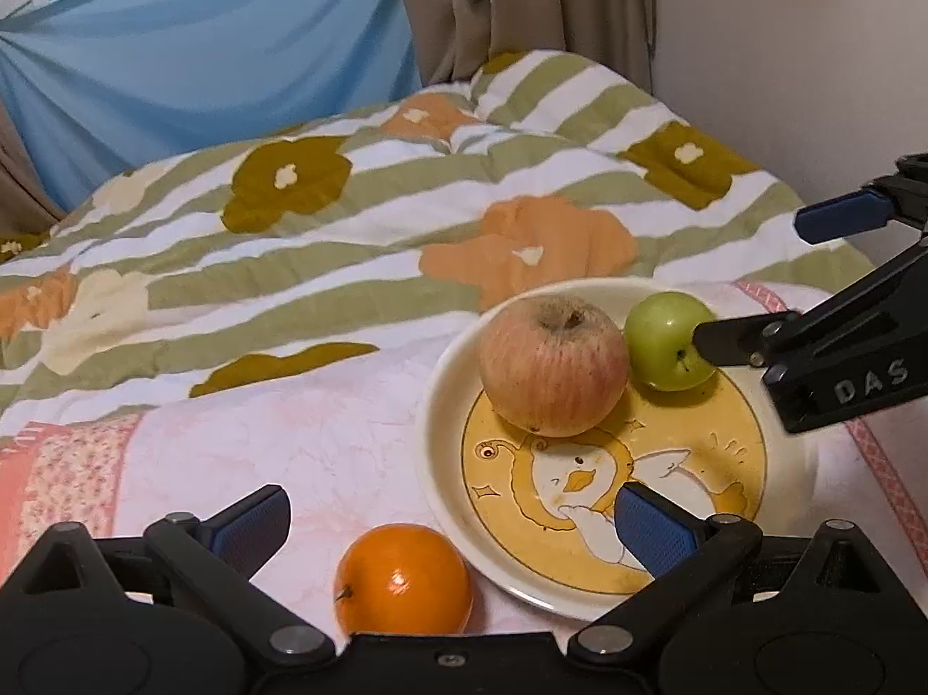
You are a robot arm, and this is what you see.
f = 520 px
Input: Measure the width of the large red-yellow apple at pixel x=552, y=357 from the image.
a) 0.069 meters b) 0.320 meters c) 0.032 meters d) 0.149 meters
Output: a) 0.069 meters
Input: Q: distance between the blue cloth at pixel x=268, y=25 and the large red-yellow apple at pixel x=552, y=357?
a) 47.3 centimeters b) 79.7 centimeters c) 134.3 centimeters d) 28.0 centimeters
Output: c) 134.3 centimeters
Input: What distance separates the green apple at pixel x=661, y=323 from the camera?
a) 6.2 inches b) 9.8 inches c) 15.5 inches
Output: b) 9.8 inches
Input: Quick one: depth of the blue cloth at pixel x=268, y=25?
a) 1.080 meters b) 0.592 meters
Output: a) 1.080 meters
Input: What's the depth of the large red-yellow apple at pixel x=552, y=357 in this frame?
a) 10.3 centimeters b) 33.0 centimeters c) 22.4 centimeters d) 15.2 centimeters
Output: c) 22.4 centimeters
